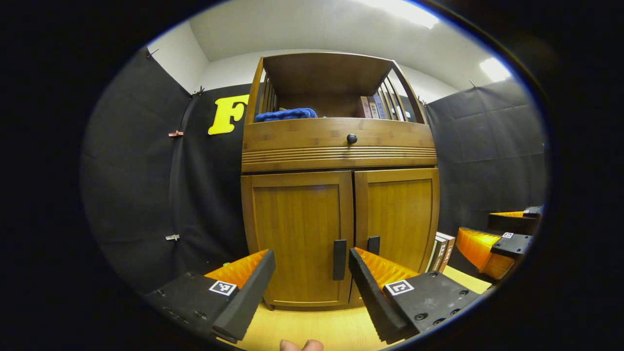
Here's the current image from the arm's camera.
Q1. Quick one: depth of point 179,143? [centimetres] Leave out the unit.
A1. 72.3

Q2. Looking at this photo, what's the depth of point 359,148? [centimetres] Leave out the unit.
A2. 38.1

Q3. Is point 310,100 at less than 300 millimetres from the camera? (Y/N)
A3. N.

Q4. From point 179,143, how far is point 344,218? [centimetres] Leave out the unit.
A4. 106.2

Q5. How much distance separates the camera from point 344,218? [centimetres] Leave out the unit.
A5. 36.8

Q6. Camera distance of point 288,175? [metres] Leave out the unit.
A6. 0.376

